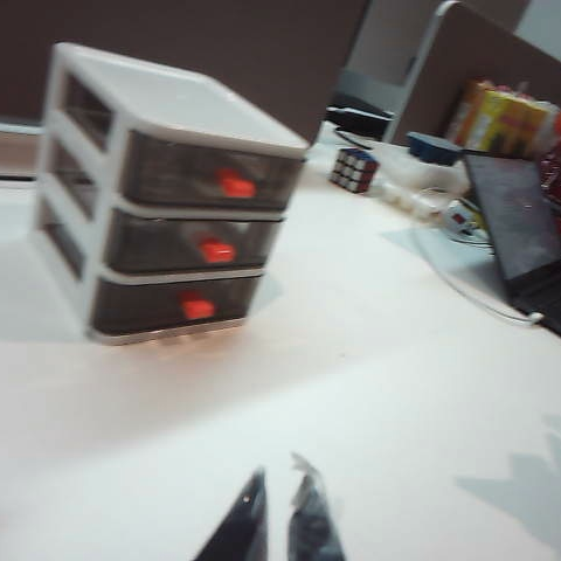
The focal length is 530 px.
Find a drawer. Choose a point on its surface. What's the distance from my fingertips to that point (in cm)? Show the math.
Where the fingertips would meet: at (284, 494), depth ≈ 9.5 cm
Drawer: at (174, 174), depth ≈ 33.5 cm
Ahead = object depth − fingertip depth = 33.5 − 9.5 = 24.0 cm
Right of the fingertips ≈ -9.2 cm
Down from the fingertips ≈ -10.6 cm
Distance = √(ahead² + right² + down²) = √(24.0² + (-9.2)² + (-10.6)²) = 27.8 cm
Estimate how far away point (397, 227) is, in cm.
84.3
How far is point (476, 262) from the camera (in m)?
0.823
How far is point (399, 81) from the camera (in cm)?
125.4
